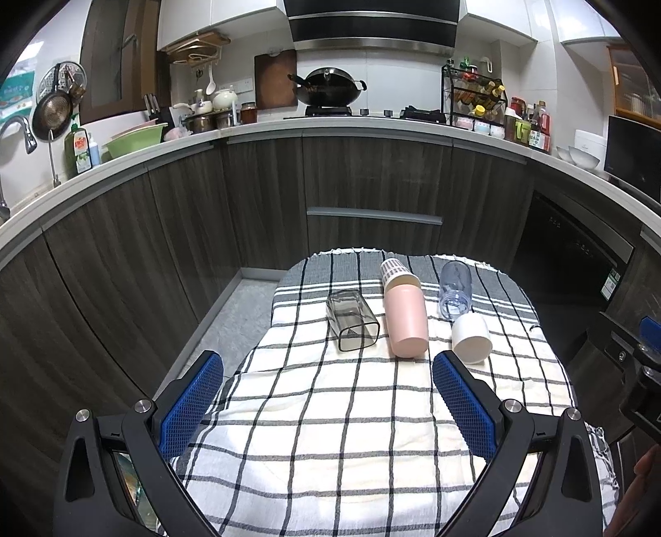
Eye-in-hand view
Q: Does point (368,205) appear deeper in the image than point (178,470)? Format: JSON
A: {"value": true}
Q: I'm trying to tell which is farther from the camera, point (316,361) or point (201,133). Format: JSON
A: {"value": "point (201,133)"}
Q: what is distance of point (267,131) to the camera
[m] Format: JSON
A: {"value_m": 0.886}
Q: Let me check the distance from point (315,404) to point (368,205). [m] Format: JSON
A: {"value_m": 0.871}
Q: Give me the depth of point (315,404). [m] Format: JSON
A: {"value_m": 0.321}
Q: In this picture, how far from the camera is point (381,69) (m)? Format: JSON
A: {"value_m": 1.047}
